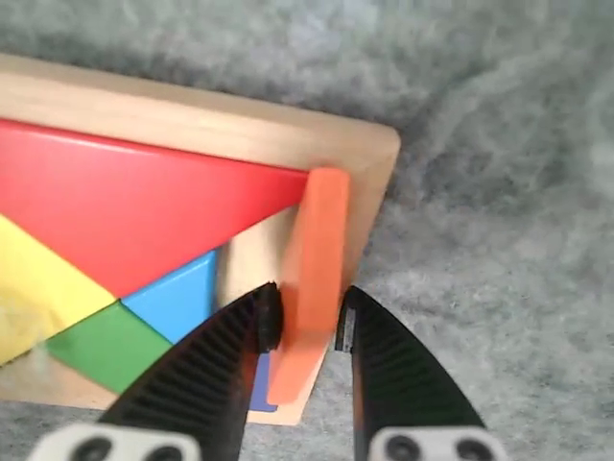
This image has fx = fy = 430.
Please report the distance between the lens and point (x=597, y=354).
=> Roughly 0.154 metres
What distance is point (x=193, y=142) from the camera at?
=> Roughly 0.092 metres
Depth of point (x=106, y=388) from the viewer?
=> Roughly 0.151 metres
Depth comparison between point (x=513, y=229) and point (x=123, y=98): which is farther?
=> Point (x=513, y=229)
